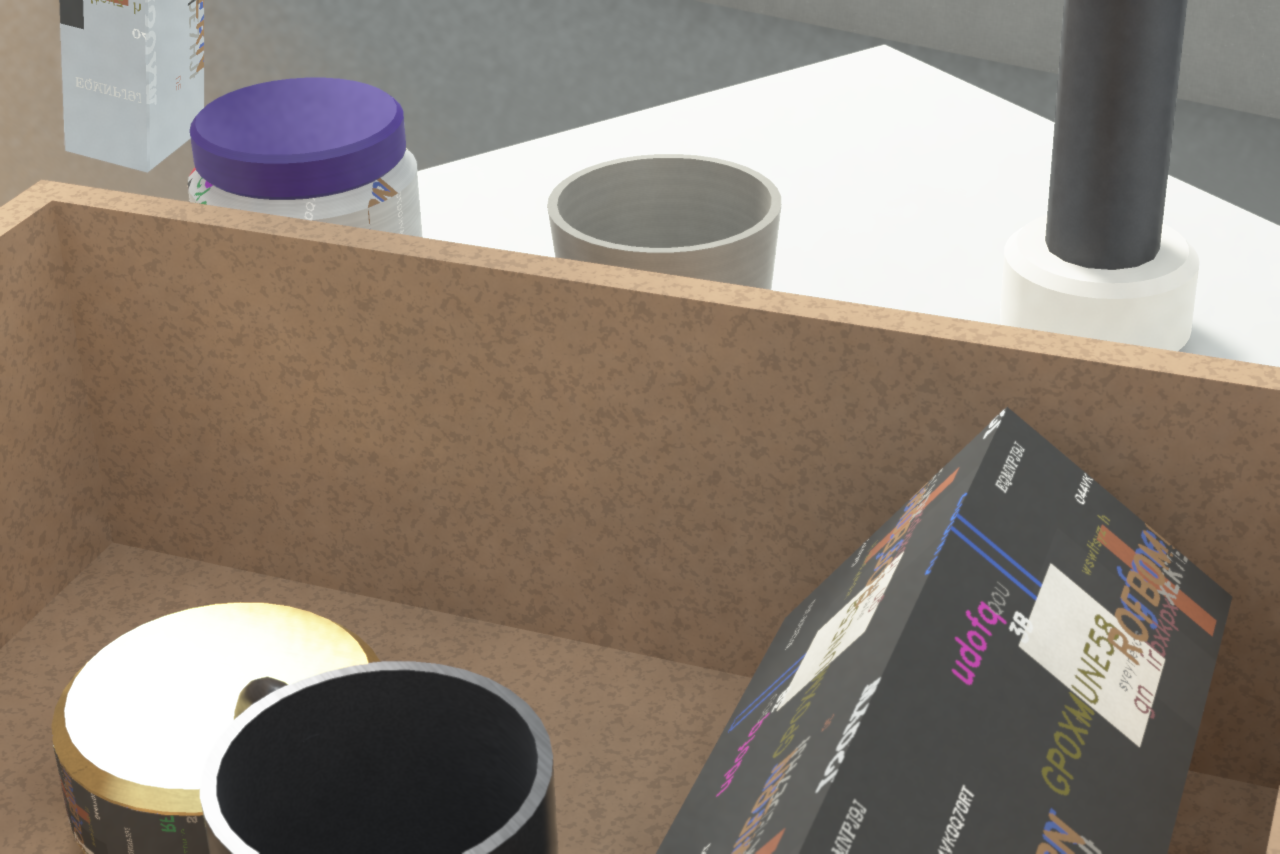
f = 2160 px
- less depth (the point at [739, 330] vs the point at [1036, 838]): point at [1036, 838]
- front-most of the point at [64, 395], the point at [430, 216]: point at [64, 395]
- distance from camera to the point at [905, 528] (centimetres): 50.8
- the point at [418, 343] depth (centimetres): 59.3
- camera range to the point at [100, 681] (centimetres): 55.6
